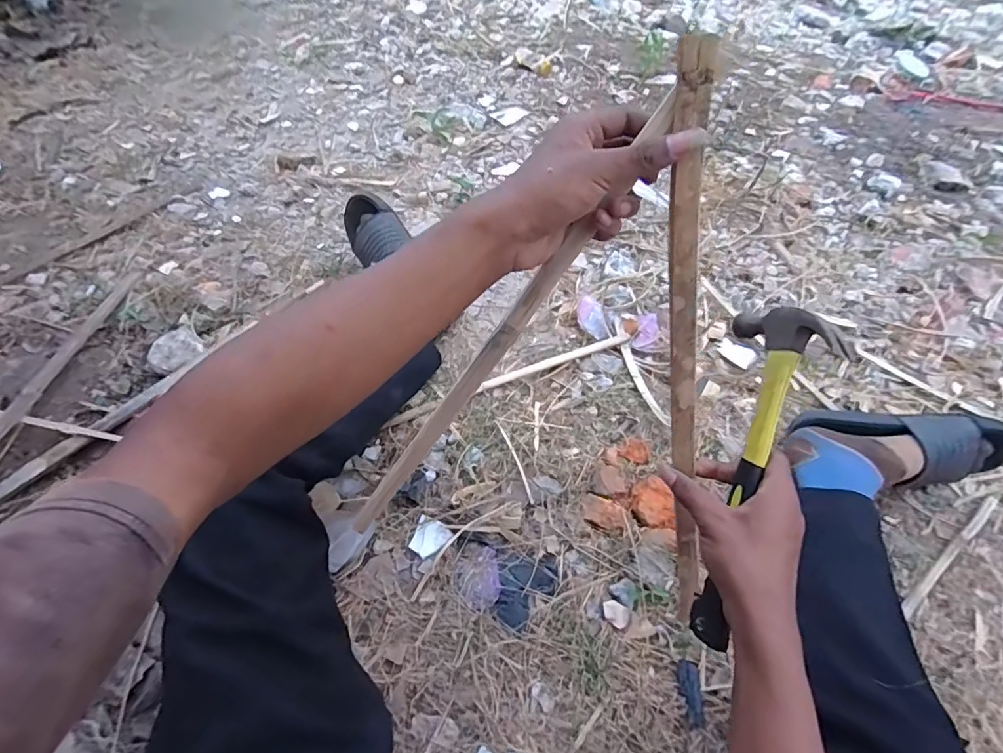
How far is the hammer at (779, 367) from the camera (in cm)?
36.9
